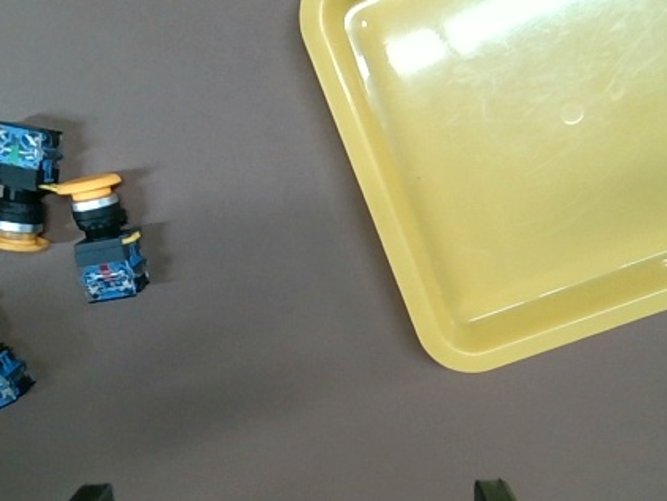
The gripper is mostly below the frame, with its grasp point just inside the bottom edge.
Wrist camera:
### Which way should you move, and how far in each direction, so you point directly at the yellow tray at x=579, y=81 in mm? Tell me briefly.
You'd go 161mm to the right and 149mm up.

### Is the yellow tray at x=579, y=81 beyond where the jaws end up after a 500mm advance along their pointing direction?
No.

